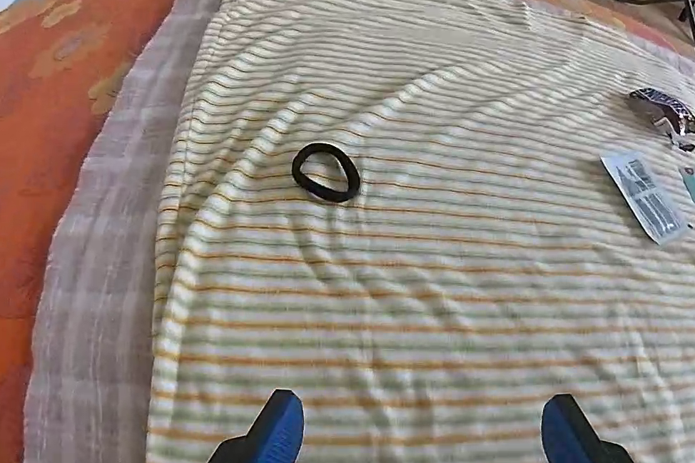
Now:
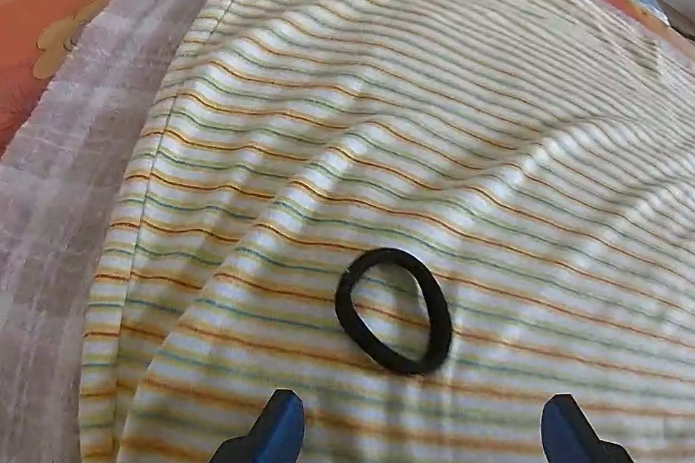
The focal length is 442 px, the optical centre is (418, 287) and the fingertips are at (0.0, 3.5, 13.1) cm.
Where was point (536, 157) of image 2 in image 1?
[409, 90]
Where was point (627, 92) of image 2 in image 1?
[493, 42]
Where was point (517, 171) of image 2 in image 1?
[396, 100]
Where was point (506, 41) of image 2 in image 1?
[392, 33]
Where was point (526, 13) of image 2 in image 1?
[409, 11]
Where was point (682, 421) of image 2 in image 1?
[554, 227]
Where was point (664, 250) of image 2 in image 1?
[522, 128]
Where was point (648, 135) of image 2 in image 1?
[510, 66]
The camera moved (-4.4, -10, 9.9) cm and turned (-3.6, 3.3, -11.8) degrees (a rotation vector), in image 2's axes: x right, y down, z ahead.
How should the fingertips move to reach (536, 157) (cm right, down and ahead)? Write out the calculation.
Match in image 1: (409, 90)
Lens distortion: large, but it mostly cancels out here
Without the rotation = (409, 90) rotated by (3.6, -3.3, 11.8) degrees = (428, 56)
Shift in x = 428 - 536 = -108 px
Pixels from centre = 428 - 418 = 10 px
Depth = (focal length * move right - pixels from centre * move ahead) / shift = (442 * (-4.4) - 10 * 9.9) / (-108) = (-1944.8 - 99) / (-108) = -2043.8 / (-108) = 18.9 cm
Right of the camera ≈ 5.4 cm
Down from the camera ≈ -5.9 cm
From the fingertips = (right, down, depth) - fingertips = (5.4, -5.9, 18.9) - (0.0, 3.5, 13.1) = (5.4, -9.4, 5.8) cm
Is that point where the fingertips would close? no
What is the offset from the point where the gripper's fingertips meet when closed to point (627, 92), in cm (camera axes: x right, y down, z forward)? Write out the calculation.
Match in image 1: (493, 42)
Lens distortion: too large to triangulate
Depth ≈ 24.9 cm
Right of the camera ≈ 13.9 cm
Down from the camera ≈ -12.9 cm
From the fingertips = (right, down, depth) - fingertips = (13.9, -12.9, 24.9) - (0.0, 3.5, 13.1) = (13.9, -16.4, 11.8) cm
Is that point where the fingertips would close? no
